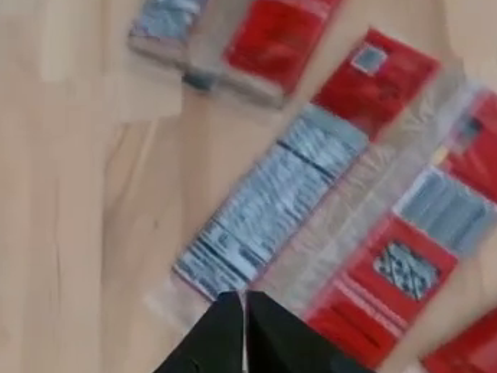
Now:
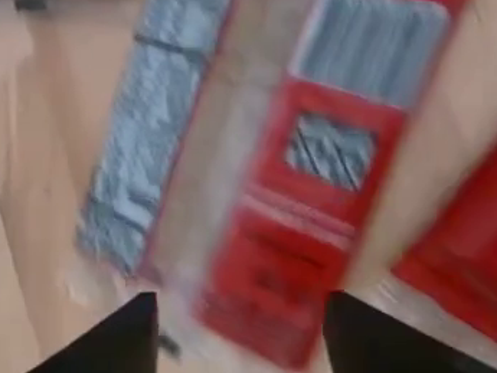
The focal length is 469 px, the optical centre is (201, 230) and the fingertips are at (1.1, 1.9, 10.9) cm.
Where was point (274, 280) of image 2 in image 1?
[343, 345]
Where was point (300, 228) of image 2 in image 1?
[370, 314]
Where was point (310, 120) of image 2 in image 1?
[398, 246]
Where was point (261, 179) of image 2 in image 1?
[353, 273]
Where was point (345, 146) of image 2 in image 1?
[417, 270]
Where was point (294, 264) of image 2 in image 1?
[359, 338]
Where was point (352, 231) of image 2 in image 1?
[405, 326]
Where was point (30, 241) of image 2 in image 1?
[125, 258]
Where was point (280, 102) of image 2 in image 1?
[381, 228]
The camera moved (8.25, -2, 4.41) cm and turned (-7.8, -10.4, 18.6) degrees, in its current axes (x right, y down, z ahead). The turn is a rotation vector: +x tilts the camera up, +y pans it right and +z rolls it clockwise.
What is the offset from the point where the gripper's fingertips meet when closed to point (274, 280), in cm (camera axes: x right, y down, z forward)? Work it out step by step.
Same point in image 1: (343, 345)
Lens distortion: small
Without the rotation = (343, 345) rotated by (7.8, 10.4, -18.6) degrees = (459, 218)
Shift in x = 459 - 274 = 185 px
Pixels from centre = 459 - 201 = 258 px
Depth = (focal length * move right - pixels from centre * move ahead) / shift = (469 * 8.25 - 258 * 4.41) / 185 = (3869.25 - 1137.78) / 185 = 2731.47 / 185 = 14.8 cm
Right of the camera = (x - centre x) * depth / focal length = (274 - 201) * 14.8 / 469 = 2.3 cm
Down from the camera = (y - centre y) * depth / focal length = (280 - 230) * 14.8 / 469 = 1.6 cm
From the fingertips = (right, down, depth) - fingertips = (2.3, 1.6, 14.8) - (1.1, 1.9, 10.9) = (1.2, -0.3, 3.9) cm
Between the fingers? no
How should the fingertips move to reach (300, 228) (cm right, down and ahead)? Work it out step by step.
Same point in image 1: (370, 314)
Lens distortion: small
Without the rotation = (370, 314) rotated by (7.8, 10.4, -18.6) degrees = (481, 178)
Shift in x = 481 - 300 = 181 px
Pixels from centre = 481 - 201 = 280 px
Depth = (focal length * move right - pixels from centre * move ahead) / shift = (469 * 8.25 - 280 * 4.41) / 181 = (3869.25 - 1234.8) / 181 = 2634.45 / 181 = 14.6 cm
Right of the camera = (x - centre x) * depth / focal length = (300 - 201) * 14.6 / 469 = 3.1 cm
Down from the camera = (y - centre y) * depth / focal length = (228 - 230) * 14.6 / 469 = -0.1 cm
From the fingertips = (right, down, depth) - fingertips = (3.1, -0.1, 14.6) - (1.1, 1.9, 10.9) = (2.0, -2.0, 3.7) cm
Between the fingers? no
